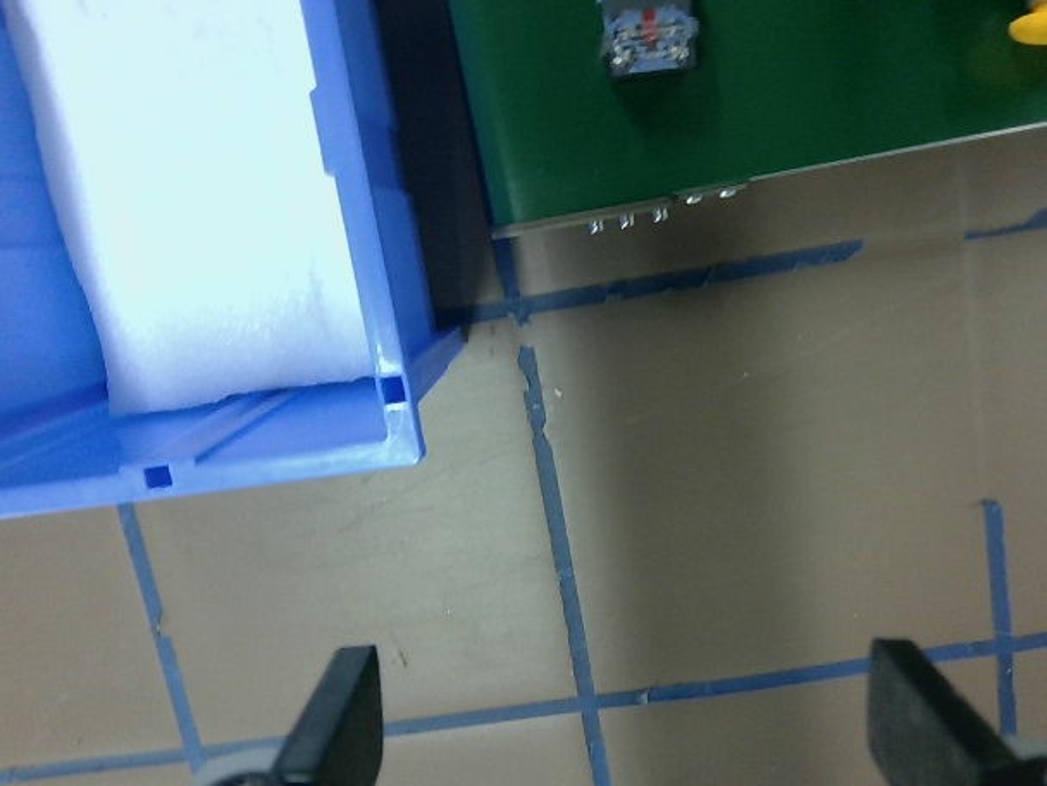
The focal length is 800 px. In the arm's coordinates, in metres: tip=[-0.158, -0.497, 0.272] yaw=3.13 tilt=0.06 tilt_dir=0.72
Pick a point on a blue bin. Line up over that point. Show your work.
Blue bin: pixel (66, 454)
Where the gripper would land: (603, 403)
Offset right in the image ≈ -0.237 m
Offset up in the image ≈ 0.000 m
Image right, in the arm's axes = (cos(yaw), sin(yaw)) = (cos(3.13), sin(3.13)) = (-1.000, 0.012)
Image up, in the arm's axes = (-sin(yaw), cos(yaw)) = (-0.012, -1.000)
Move = offset right * image right + offset up * image up = -0.237 * (-1.000, 0.012) + 0.000 * (-0.012, -1.000) = (0.237, -0.003) m
Goal = tip + move = (-0.158, -0.497) + (0.237, -0.003) = (0.079, -0.500) m
Length of the move = sqrt(0.237^2 + (-0.003)^2) = 0.237 m
Already lined up (within 0.02 m)? 0.237 >= 0.02, so no
